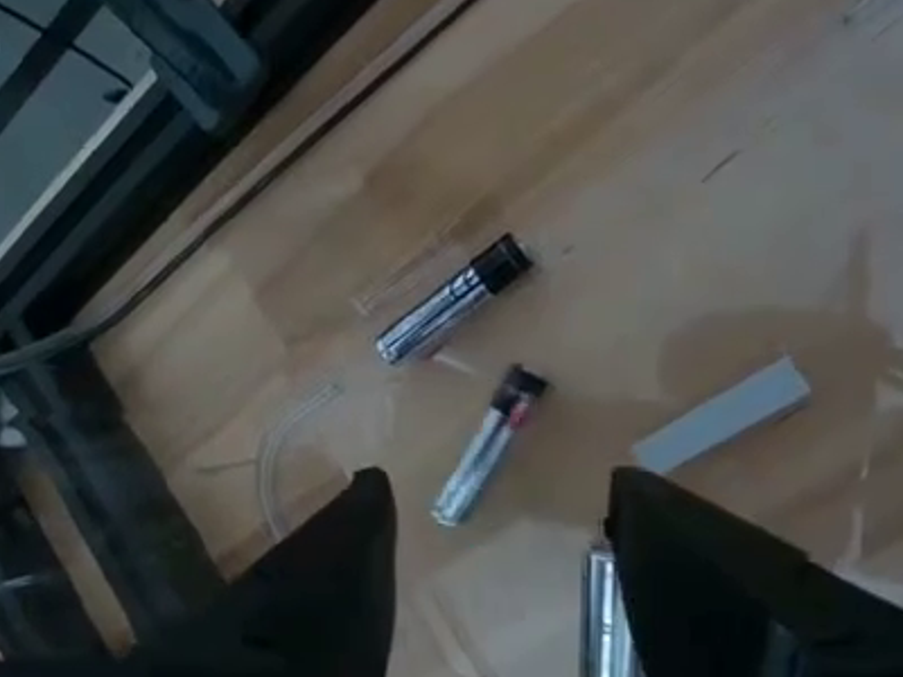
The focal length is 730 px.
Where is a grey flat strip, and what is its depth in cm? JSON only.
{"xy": [725, 414], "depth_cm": 16.2}
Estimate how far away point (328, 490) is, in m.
0.20
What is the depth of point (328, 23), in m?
0.19
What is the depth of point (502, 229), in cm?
18.1
